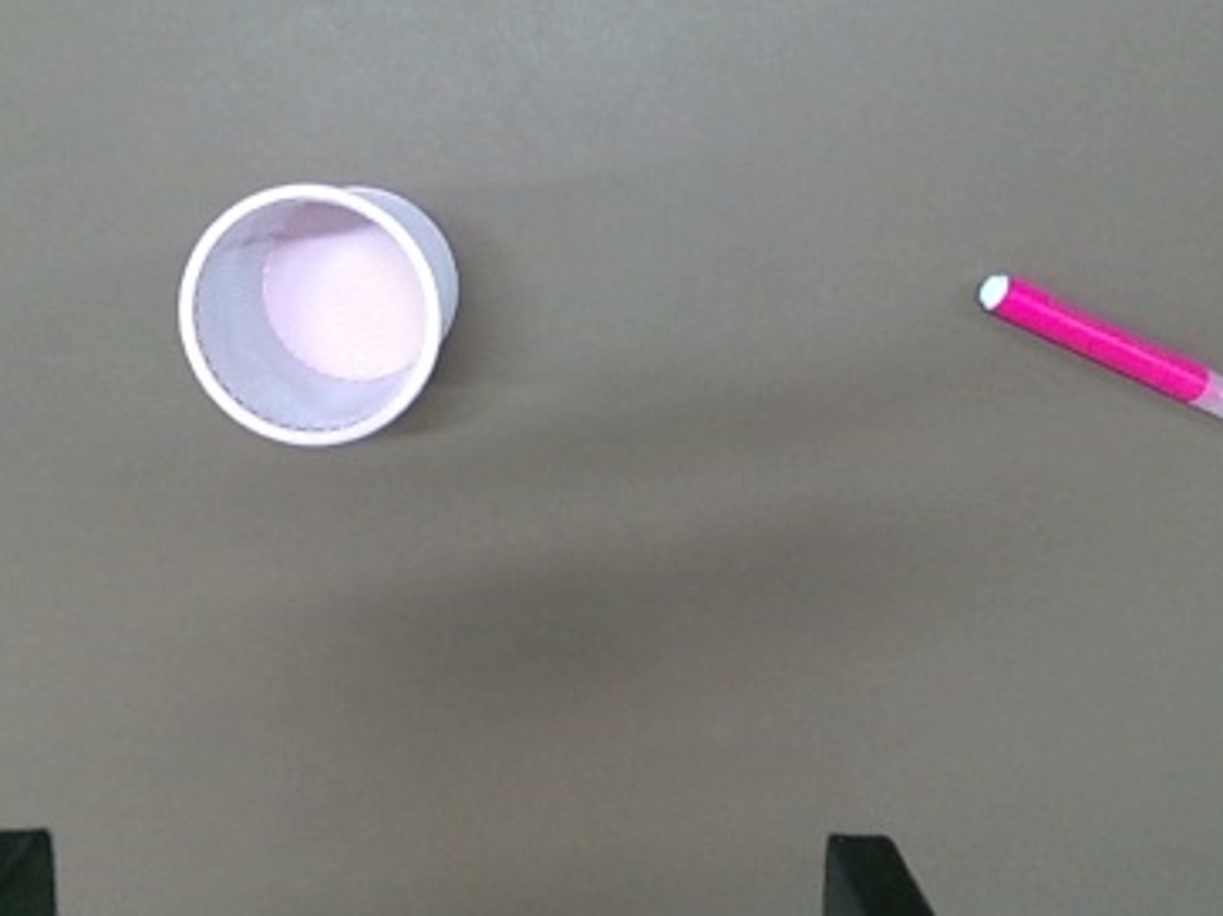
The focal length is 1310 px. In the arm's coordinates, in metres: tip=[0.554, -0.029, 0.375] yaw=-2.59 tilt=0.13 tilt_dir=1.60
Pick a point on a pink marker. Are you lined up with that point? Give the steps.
Pink marker: pixel (1022, 304)
Going straight down, the gripper lands at: (559, 338)
Error right in the picture ≈ 0.185 m
Error up in the picture ≈ 0.012 m
Picture right, in the arm's axes = (cos(yaw), sin(yaw)) = (cos(-2.59), sin(-2.59)) = (-0.852, -0.524)
Picture up, in the arm's axes = (-sin(yaw), cos(yaw)) = (0.524, -0.852)
Move = error right × picture right + error up × picture up = 0.185 × (-0.852, -0.524) + 0.012 × (0.524, -0.852) = (-0.151, -0.107) m
Target = tip + move = (0.554, -0.029) + (-0.151, -0.107) = (0.403, -0.136) m
Length of the move = √((-0.151)² + (-0.107)²) = 0.185 m
Lined up (within 0.02 m)? 0.185 ≥ 0.02, so no
